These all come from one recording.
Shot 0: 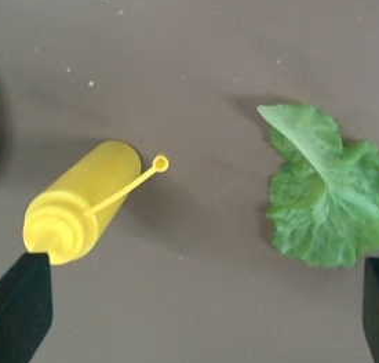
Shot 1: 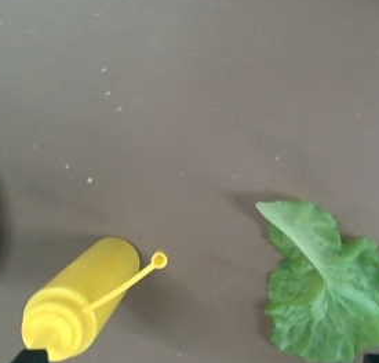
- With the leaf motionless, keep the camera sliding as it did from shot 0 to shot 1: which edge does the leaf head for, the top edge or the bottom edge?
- the bottom edge
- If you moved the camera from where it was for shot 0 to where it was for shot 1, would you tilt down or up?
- up
